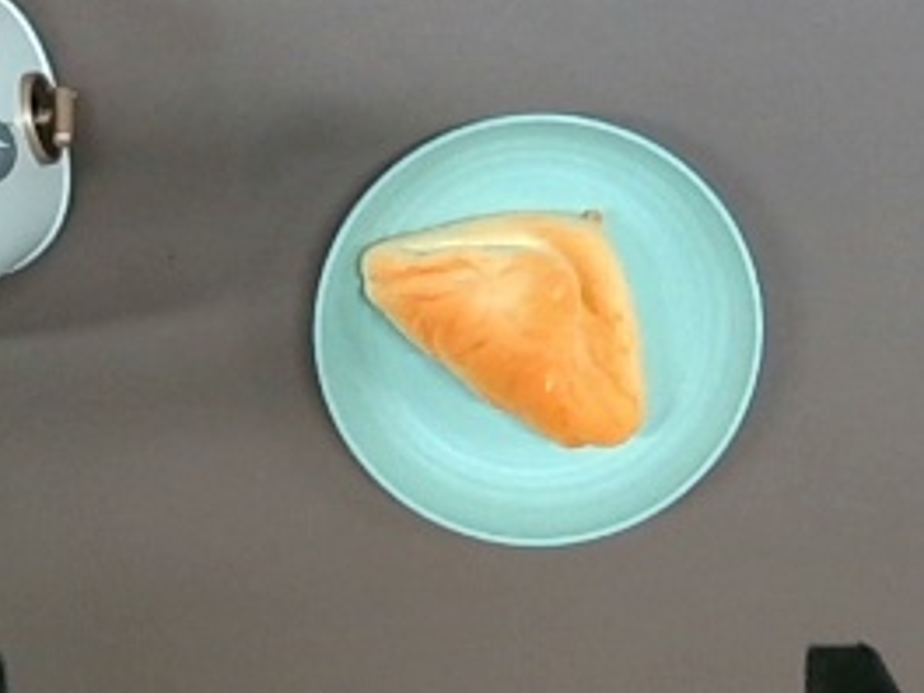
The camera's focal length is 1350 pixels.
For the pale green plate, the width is 200 mm.
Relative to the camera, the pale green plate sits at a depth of 622 mm.
